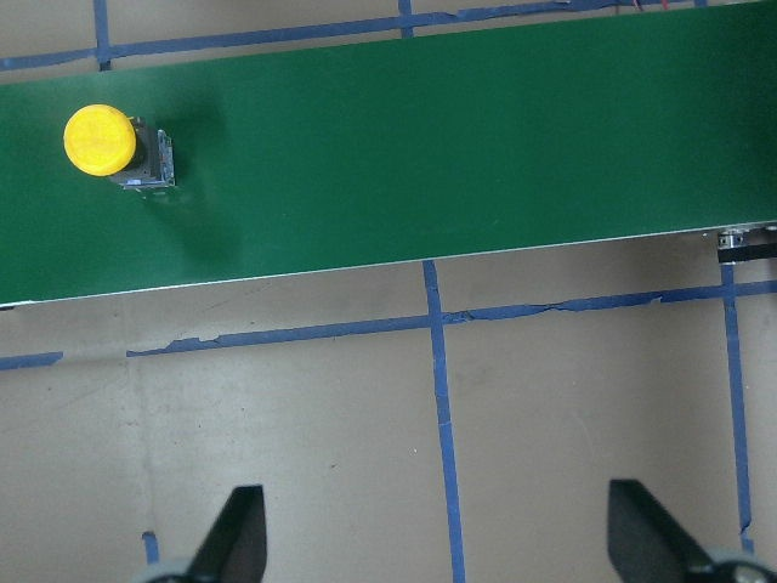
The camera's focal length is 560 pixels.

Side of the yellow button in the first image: left.
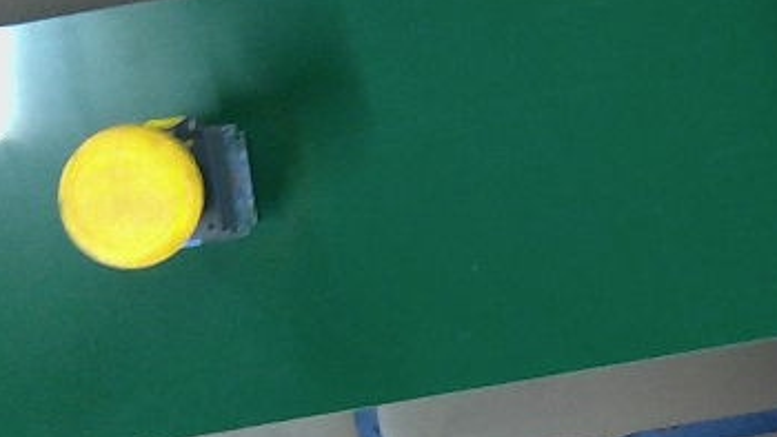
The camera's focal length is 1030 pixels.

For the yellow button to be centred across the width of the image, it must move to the right.
